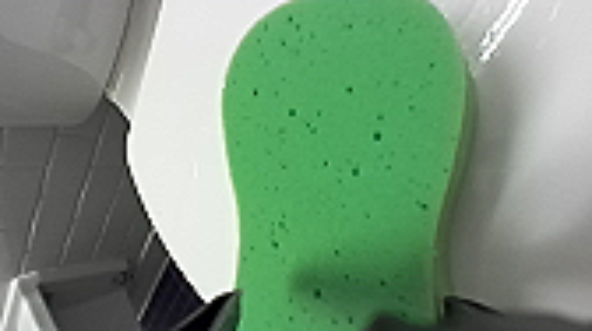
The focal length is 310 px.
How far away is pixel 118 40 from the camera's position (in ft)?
1.004

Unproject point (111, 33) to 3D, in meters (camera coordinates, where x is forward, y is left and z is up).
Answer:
(0.300, 0.173, 0.132)

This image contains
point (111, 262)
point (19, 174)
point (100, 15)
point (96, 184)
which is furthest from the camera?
point (111, 262)

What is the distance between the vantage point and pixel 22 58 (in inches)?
10.73

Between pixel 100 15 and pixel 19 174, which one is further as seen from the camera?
pixel 19 174

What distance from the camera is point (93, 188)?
2.421ft

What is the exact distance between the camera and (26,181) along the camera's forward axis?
614 mm

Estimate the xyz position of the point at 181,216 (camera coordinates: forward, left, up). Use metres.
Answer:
(0.320, 0.111, -0.050)

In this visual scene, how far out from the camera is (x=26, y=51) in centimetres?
27.1

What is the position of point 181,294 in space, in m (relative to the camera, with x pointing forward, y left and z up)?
(1.075, 0.372, -0.441)

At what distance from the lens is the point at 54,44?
0.916ft

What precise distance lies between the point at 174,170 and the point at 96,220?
60.6 centimetres

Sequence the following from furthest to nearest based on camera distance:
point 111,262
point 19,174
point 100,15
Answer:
point 111,262 → point 19,174 → point 100,15

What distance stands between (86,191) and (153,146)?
1.667 feet

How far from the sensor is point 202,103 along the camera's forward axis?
1.036 feet

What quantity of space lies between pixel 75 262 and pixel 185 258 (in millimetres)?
713

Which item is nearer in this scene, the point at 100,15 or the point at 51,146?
the point at 100,15

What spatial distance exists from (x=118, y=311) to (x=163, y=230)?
31.54 inches

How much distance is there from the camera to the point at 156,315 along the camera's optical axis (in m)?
1.162

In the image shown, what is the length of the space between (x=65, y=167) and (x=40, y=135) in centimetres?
9.4

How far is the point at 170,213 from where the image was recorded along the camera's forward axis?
327 millimetres

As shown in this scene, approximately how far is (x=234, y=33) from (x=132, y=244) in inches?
34.05

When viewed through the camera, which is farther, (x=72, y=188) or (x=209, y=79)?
(x=72, y=188)
